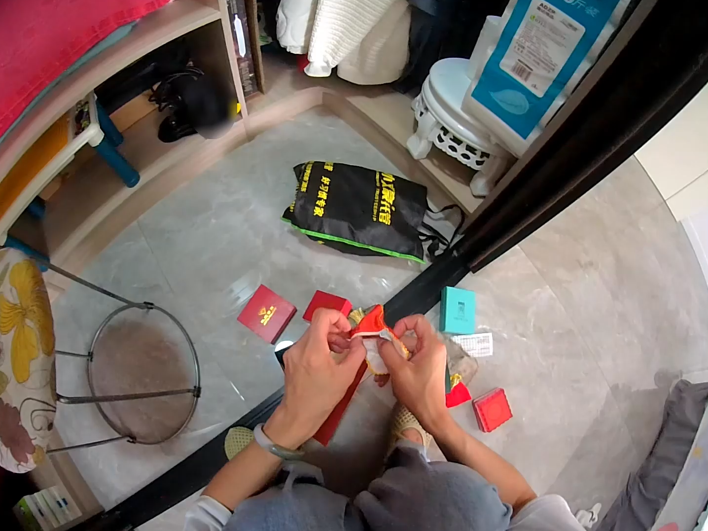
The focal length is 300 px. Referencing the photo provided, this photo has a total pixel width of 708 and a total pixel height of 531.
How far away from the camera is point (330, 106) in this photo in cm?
88.0

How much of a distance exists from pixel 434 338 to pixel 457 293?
36.5cm

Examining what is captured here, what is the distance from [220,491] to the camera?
0.261 m

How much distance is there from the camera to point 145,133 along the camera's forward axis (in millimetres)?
657

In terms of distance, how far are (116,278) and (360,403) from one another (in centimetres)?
69.2

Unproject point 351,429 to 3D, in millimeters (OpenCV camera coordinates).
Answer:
(-4, 342, 569)

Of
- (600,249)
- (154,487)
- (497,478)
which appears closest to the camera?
(497,478)

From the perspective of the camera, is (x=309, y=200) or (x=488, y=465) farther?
(x=309, y=200)

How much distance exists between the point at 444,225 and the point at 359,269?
0.853ft

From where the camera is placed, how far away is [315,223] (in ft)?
1.967

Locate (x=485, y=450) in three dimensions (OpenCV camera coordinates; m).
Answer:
(0.165, 0.223, 0.296)

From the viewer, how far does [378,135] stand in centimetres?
78.2

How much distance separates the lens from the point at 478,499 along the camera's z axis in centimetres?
17.8

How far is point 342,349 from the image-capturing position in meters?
0.361

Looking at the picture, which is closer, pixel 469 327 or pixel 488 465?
pixel 488 465

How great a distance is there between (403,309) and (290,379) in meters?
0.410

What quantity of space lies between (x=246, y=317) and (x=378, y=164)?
531 millimetres

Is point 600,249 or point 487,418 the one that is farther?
point 600,249

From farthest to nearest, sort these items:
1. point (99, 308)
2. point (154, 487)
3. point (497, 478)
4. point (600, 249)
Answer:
point (600, 249) > point (99, 308) > point (154, 487) > point (497, 478)

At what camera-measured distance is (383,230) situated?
62.7cm

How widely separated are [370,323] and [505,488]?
28.7cm

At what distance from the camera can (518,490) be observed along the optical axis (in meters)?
0.270

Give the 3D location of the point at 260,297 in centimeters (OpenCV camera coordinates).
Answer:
(-20.0, 6.6, 62.6)
